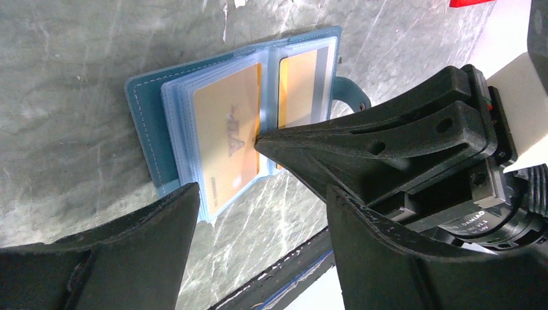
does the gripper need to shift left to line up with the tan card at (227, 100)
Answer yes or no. Yes
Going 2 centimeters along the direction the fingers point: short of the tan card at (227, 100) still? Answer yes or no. Yes
